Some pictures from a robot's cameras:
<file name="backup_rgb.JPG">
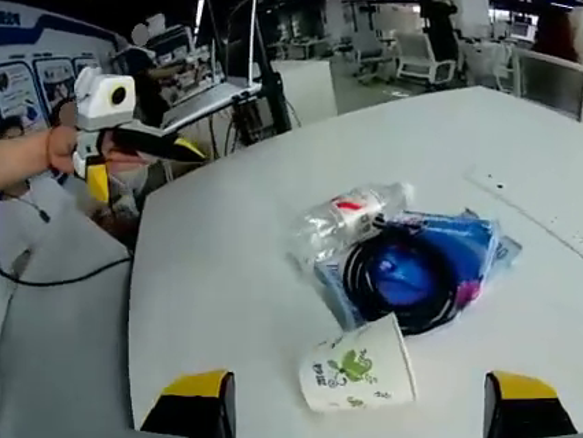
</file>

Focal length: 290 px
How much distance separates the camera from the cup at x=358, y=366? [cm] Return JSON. {"value_cm": 18}
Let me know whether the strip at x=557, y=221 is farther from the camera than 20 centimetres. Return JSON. {"value": true}
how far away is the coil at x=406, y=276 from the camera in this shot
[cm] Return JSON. {"value_cm": 27}
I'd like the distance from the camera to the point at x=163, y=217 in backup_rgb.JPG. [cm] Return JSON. {"value_cm": 57}
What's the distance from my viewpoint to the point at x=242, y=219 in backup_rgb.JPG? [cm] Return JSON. {"value_cm": 47}
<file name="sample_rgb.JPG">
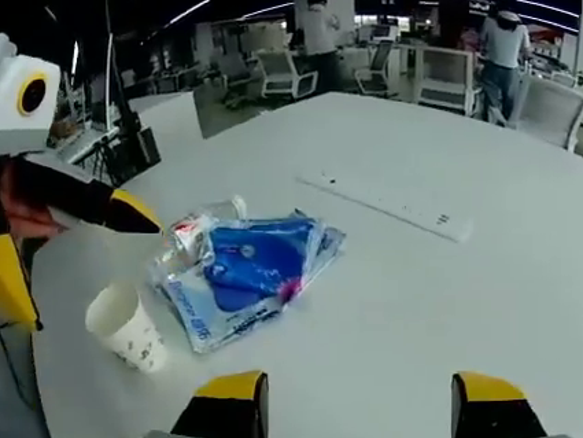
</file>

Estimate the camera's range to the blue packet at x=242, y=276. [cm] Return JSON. {"value_cm": 32}
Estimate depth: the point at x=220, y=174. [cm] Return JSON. {"value_cm": 60}
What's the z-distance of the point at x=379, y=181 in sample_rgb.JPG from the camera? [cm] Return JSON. {"value_cm": 47}
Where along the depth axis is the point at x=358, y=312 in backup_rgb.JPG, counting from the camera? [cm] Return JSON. {"value_cm": 25}
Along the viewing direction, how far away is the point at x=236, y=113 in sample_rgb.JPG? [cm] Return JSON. {"value_cm": 414}
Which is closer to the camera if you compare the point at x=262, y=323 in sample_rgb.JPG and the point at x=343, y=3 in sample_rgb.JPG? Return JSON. {"value": "point at x=262, y=323 in sample_rgb.JPG"}
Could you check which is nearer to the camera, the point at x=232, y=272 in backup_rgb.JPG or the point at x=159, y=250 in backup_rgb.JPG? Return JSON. {"value": "point at x=232, y=272 in backup_rgb.JPG"}
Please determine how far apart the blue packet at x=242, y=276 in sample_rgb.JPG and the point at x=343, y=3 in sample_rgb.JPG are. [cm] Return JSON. {"value_cm": 593}
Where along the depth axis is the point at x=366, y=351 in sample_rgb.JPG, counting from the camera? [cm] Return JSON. {"value_cm": 24}
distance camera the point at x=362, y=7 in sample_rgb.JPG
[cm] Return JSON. {"value_cm": 300}
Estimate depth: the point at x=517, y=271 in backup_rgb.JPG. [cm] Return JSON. {"value_cm": 25}
